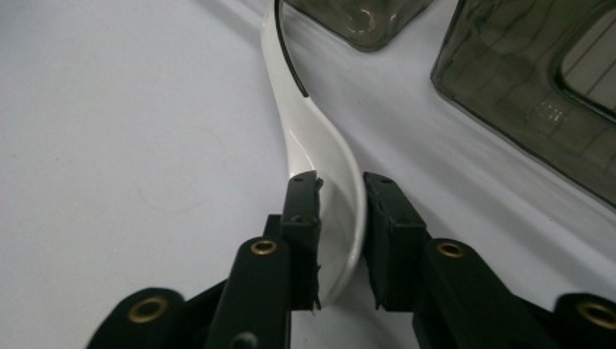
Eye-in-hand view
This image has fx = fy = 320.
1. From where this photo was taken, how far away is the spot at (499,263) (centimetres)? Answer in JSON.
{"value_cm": 10.3}
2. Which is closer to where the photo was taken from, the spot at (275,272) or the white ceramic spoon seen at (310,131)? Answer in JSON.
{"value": "spot at (275,272)"}
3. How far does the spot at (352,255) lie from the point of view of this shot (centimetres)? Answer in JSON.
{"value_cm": 8.3}
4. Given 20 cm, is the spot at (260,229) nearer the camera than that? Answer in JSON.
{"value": true}
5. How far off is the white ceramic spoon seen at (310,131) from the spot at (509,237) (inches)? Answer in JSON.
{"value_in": 3.0}
